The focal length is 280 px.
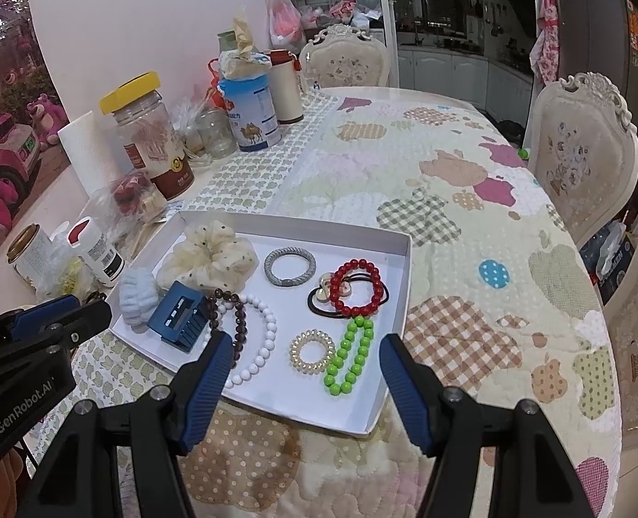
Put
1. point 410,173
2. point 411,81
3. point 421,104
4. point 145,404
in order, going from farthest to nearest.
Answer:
1. point 411,81
2. point 421,104
3. point 410,173
4. point 145,404

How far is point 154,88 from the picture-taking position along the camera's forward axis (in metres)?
0.36

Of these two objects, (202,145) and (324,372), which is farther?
(202,145)

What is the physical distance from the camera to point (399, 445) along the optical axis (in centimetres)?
18.3

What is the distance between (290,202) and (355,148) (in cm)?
20.0

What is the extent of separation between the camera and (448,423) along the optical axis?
67mm

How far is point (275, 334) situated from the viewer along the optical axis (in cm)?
26.6

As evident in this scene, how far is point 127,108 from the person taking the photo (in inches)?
13.93

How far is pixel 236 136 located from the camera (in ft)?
1.82

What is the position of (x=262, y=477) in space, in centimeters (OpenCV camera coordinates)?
(-4.4, 18.0, 17.6)

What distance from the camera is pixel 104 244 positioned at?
32.0 centimetres

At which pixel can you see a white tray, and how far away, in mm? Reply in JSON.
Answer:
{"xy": [298, 222], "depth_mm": 337}

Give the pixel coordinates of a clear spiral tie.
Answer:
(313, 349)

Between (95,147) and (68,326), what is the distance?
0.45 m

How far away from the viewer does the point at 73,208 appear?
38.0 centimetres

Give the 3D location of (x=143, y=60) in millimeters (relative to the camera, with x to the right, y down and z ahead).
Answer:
(-420, -495, 453)

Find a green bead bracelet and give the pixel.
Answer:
[351,359]

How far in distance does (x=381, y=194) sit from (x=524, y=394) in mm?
323

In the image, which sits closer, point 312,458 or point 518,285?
point 312,458

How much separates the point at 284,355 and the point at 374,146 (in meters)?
0.43

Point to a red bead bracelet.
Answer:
(358, 288)
